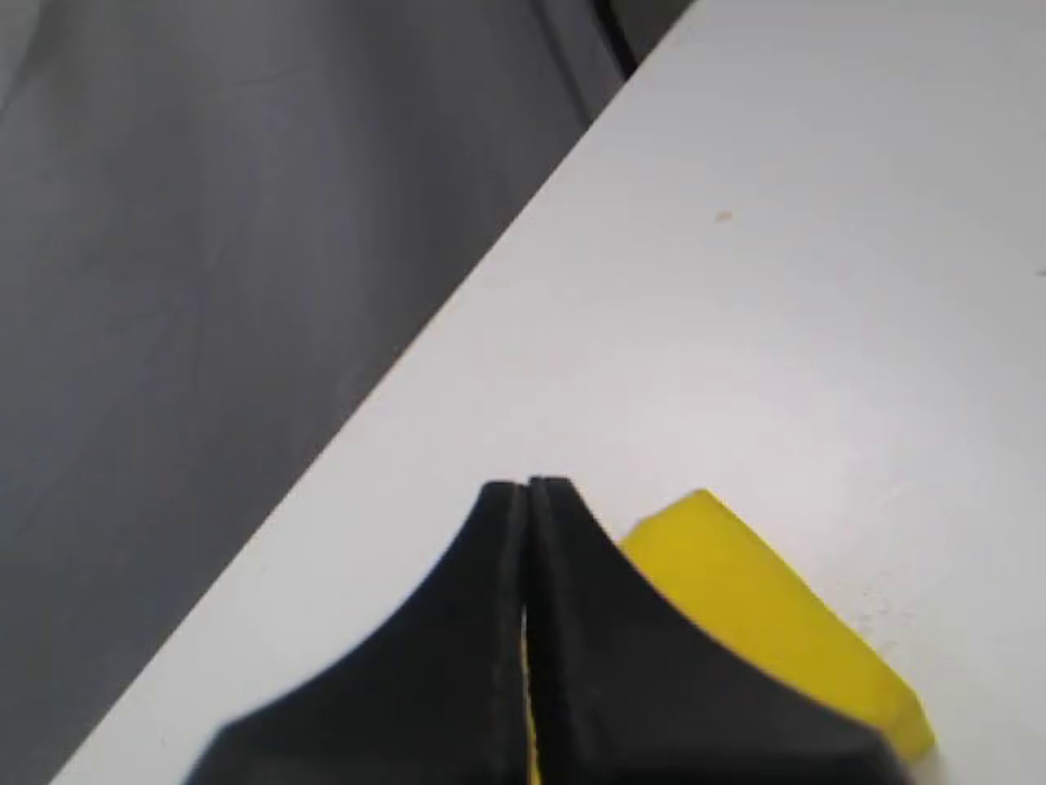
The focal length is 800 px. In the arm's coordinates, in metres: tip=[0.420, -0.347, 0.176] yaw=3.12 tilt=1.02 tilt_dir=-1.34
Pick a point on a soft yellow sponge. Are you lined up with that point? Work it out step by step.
Soft yellow sponge: at (713, 568)
Where the gripper would land if lowered straight down: (752, 776)
Error right in the picture ~ 0.005 m, after correcting for the viewing angle (in raw pixels, the point is left of the landing spot)
Error up in the picture ~ 0.053 m
Picture right, in the arm's axes = (cos(yaw), sin(yaw)) = (cos(3.12), sin(3.12)) = (-1.000, 0.022)
Picture up, in the arm's axes = (-sin(yaw), cos(yaw)) = (-0.022, -1.000)
Move = error right * picture right + error up * picture up = 0.005 * (-1.000, 0.022) + 0.053 * (-0.022, -1.000) = (-0.006, -0.053) m
Target = tip + move = (0.420, -0.347) + (-0.006, -0.053) = (0.414, -0.400) m
Distance to move = sqrt((-0.006)**2 + (-0.053)**2) = 0.053 m
Lined up (within 0.02 m)? 0.053 >= 0.02, so no
